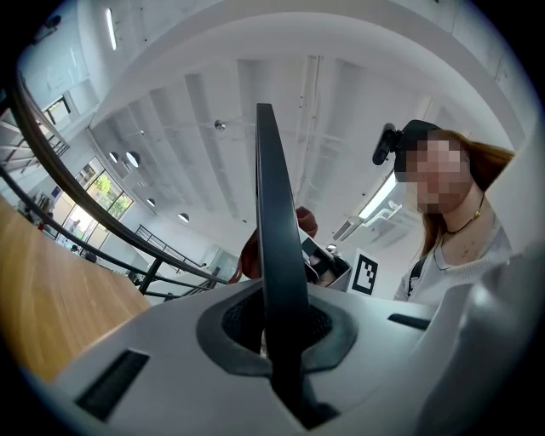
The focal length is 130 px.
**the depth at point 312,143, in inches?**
Roughly 91.6 in.

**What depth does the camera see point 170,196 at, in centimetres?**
The depth is 542.8 cm.

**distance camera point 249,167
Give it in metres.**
The depth is 3.452 m.

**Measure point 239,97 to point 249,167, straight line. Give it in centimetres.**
approx 176.4 cm

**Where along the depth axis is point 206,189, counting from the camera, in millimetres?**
Depth: 4663 mm.

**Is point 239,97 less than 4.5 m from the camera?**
yes

